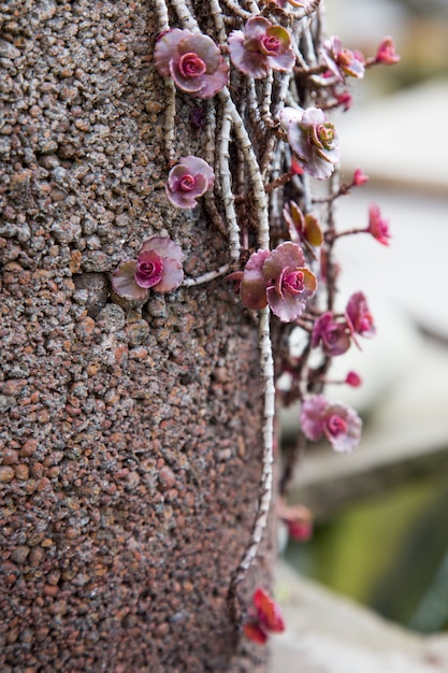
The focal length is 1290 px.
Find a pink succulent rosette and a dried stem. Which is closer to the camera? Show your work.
Pink succulent rosette: pixel (277, 282), depth: about 43.5 cm
Dried stem: pixel (266, 462), depth: about 47.9 cm
Comparison: 43.5 < 47.9
Closer to the camera: pink succulent rosette
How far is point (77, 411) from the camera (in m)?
0.446
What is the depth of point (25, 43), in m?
0.417
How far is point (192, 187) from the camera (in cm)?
43.4
